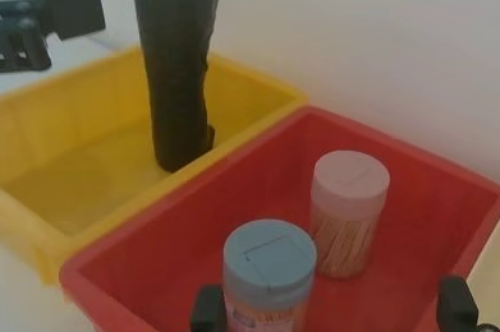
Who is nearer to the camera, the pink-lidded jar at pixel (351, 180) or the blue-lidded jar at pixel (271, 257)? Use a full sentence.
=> Looking at the pink-lidded jar at pixel (351, 180) and the blue-lidded jar at pixel (271, 257), the camera sits closer to the blue-lidded jar.
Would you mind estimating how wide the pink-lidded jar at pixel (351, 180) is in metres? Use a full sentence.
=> The width of the pink-lidded jar at pixel (351, 180) is 0.043 meters.
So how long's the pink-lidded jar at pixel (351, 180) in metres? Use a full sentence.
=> The real-world length of the pink-lidded jar at pixel (351, 180) comes to approximately 0.090 meters.
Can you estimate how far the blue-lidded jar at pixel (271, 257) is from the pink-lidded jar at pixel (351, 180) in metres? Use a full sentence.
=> The direct distance between the pink-lidded jar at pixel (351, 180) and the blue-lidded jar at pixel (271, 257) works out to 0.087 meters.
